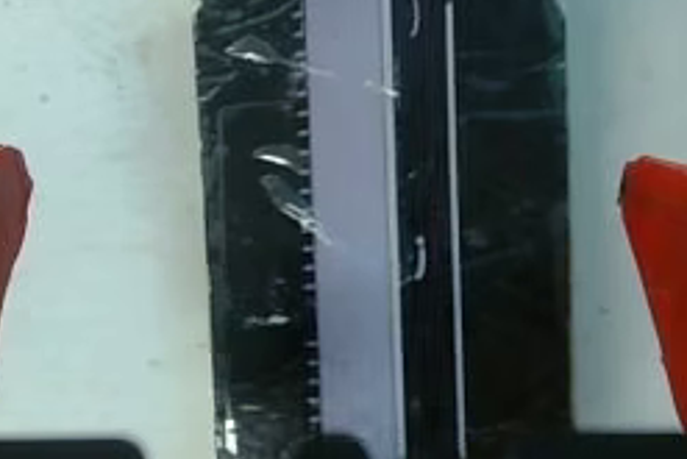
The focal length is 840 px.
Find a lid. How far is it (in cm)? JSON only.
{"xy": [465, 54], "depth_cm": 12.2}
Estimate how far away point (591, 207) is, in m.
0.15
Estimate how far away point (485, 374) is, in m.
0.13
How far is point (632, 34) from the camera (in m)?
0.15
